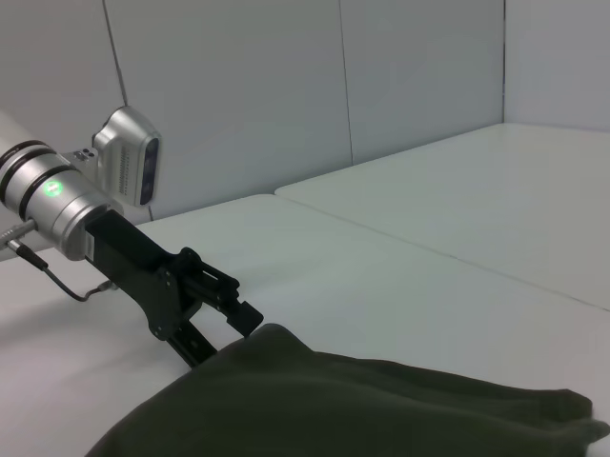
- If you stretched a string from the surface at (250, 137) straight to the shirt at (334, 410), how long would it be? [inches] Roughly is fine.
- Around 25 in.
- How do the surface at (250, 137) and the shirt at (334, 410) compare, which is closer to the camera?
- The shirt at (334, 410) is nearer.
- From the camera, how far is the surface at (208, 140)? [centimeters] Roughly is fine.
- 91 cm or so.
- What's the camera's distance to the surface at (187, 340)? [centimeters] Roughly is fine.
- Around 48 cm.
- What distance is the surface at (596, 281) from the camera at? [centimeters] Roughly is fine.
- The depth is 54 cm.
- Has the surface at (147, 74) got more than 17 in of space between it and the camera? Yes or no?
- yes
